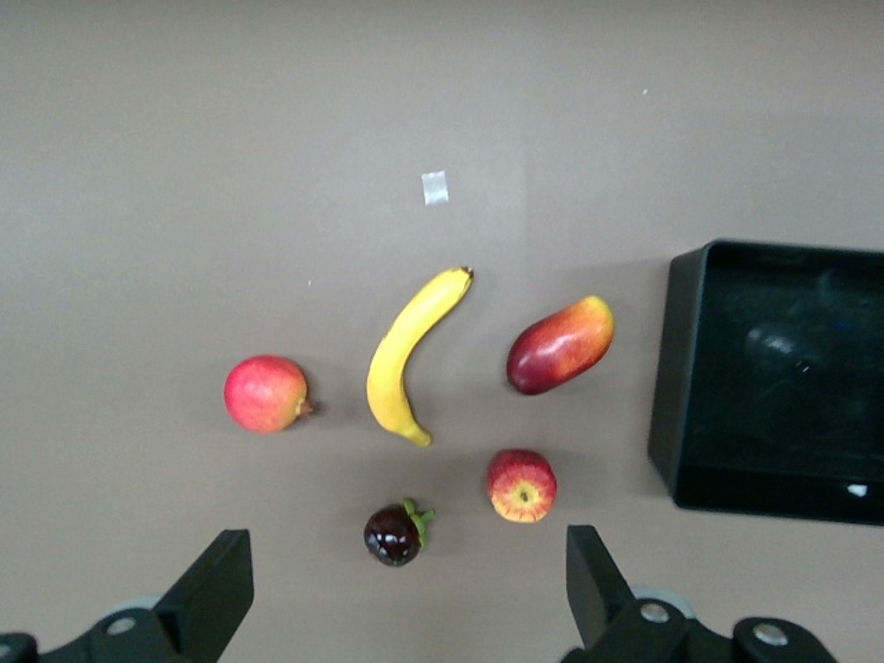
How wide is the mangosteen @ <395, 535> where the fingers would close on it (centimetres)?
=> My estimate is 6.1 centimetres.
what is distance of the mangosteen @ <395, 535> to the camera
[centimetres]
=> Looks like 53.6 centimetres.
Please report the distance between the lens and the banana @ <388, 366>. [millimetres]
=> Somewhere near 530 millimetres.
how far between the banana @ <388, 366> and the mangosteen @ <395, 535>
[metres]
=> Just about 0.170 metres.
